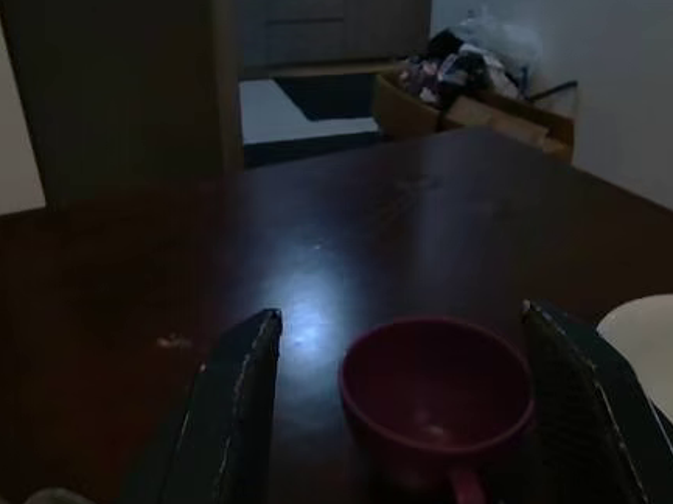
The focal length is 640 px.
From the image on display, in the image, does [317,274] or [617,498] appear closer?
[617,498]

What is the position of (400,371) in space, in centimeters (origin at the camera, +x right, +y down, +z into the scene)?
(3.5, 6.6, 35.4)

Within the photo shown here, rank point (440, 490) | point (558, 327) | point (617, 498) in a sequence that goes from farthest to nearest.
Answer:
point (440, 490) > point (558, 327) > point (617, 498)

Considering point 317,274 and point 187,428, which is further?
point 317,274

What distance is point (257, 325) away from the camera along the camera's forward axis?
10.2 centimetres

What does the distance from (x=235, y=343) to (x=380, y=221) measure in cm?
51.7

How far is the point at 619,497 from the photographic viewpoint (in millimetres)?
71

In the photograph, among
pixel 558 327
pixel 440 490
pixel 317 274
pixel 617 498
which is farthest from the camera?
pixel 317 274

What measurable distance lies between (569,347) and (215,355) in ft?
0.17

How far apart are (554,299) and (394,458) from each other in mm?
257

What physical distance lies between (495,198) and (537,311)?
57.1 centimetres

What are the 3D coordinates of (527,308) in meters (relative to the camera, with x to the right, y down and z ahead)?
(0.033, 0.010, 0.110)

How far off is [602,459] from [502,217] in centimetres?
56.3

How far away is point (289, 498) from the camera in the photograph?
0.33 meters

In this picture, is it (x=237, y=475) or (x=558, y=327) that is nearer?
(x=237, y=475)

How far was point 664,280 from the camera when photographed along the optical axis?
512 mm

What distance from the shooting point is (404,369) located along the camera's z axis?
0.35 m

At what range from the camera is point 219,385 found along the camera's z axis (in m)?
0.08

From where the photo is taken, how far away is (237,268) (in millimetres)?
534

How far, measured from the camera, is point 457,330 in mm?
350

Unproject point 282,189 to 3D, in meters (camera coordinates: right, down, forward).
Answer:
(-0.058, -0.067, 0.678)

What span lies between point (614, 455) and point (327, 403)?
0.33m

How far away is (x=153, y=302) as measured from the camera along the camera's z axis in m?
0.49
